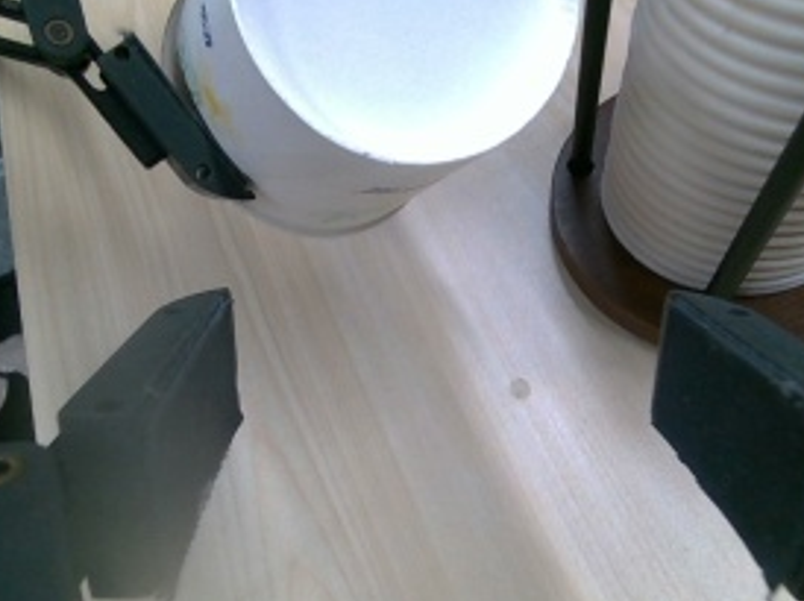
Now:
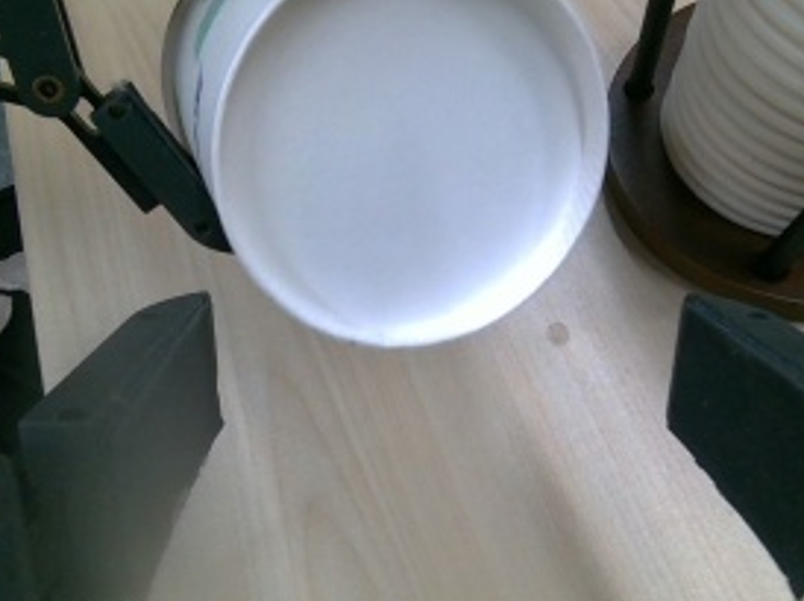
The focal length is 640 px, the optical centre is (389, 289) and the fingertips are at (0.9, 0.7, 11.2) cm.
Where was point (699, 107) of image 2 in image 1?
[628, 169]
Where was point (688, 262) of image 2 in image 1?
[631, 318]
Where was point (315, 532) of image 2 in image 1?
[298, 588]
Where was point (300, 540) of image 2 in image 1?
[284, 597]
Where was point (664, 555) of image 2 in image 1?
[627, 593]
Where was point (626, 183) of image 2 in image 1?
[573, 248]
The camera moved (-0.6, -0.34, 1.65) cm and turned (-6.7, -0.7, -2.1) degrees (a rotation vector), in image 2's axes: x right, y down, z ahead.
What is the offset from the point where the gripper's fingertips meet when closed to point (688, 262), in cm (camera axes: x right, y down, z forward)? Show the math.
Same point in image 1: (631, 318)
Lens distortion: small
Corrected for the turn = (631, 318) rotated by (6.7, 0.7, 2.1) degrees = (640, 252)
Shift in x = 640 − 688 = -48 px
Pixels from centre = 640 − 389 = 251 px
Depth = (focal length × move right − pixels from centre × move ahead) ÷ shift = (640 × (-0.6) − 251 × 1.65) ÷ (-48) = (-384 − 414.15) ÷ (-48) = -798.15 ÷ (-48) = 16.6 cm
Right of the camera = (x − centre x) × depth ÷ focal length = (688 − 389) × 16.6 ÷ 640 = 7.8 cm
Down from the camera = (y − centre y) × depth ÷ focal length = (262 − 289) × 16.6 ÷ 640 = -0.7 cm
From the fingertips = (right, down, depth) − fingertips = (7.8, -0.7, 16.6) − (0.9, 0.7, 11.2) = (6.9, -1.4, 5.4) cm
Is that point where the fingertips would close? no
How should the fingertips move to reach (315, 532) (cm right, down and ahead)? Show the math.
Same point in image 1: (298, 588)
Lens distortion: small
Corrected for the turn = (298, 588) rotated by (6.7, 0.7, 2.1) degrees = (301, 498)
Shift in y = 498 − 532 = -34 px
Pixels from centre = 498 − 289 = 209 px
Depth = (focal length × move down − pixels from centre × move ahead) ÷ shift = (640 × (-0.34) − 209 × 1.65) ÷ (-34) = (-217.6 − 344.85) ÷ (-34) = -562.45 ÷ (-34) = 16.5 cm
Right of the camera = (x − centre x) × depth ÷ focal length = (315 − 389) × 16.5 ÷ 640 = -1.9 cm
Down from the camera = (y − centre y) × depth ÷ focal length = (532 − 289) × 16.5 ÷ 640 = 6.3 cm
From the fingertips = (right, down, depth) − fingertips = (-1.9, 6.3, 16.5) − (0.9, 0.7, 11.2) = (-2.8, 5.6, 5.3) cm
Is that point where the fingertips would close? no
